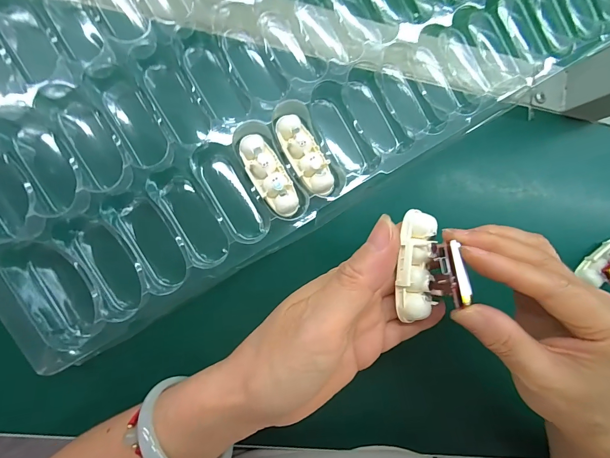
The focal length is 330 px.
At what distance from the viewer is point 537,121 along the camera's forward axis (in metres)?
0.283

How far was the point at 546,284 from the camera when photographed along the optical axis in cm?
15.7

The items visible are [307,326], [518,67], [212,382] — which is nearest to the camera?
[307,326]

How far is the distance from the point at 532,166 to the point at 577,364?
18.3cm

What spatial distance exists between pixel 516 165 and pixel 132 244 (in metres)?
0.314

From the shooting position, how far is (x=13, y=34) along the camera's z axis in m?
0.227

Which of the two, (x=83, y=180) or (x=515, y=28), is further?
(x=515, y=28)

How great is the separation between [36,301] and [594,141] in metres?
0.459

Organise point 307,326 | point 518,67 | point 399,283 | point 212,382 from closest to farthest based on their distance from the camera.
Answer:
point 307,326 → point 212,382 → point 399,283 → point 518,67

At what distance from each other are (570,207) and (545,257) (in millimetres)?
165

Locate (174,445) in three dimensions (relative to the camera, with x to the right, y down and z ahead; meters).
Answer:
(-0.065, 0.107, 0.161)

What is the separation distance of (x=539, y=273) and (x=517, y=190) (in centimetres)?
14.8

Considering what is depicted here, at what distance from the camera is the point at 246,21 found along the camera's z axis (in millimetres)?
243

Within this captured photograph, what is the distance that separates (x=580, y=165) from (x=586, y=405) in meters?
0.220

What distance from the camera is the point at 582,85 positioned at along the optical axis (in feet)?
0.895

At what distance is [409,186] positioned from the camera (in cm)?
26.5

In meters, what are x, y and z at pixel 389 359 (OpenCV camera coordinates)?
(0.076, 0.118, 0.294)

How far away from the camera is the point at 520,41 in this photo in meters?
0.282

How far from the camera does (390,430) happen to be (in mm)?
276

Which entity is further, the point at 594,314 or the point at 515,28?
the point at 515,28

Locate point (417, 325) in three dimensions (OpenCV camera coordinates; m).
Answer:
(0.068, 0.058, 0.195)

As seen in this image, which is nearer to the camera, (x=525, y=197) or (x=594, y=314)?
(x=594, y=314)

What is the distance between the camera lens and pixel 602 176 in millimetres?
298
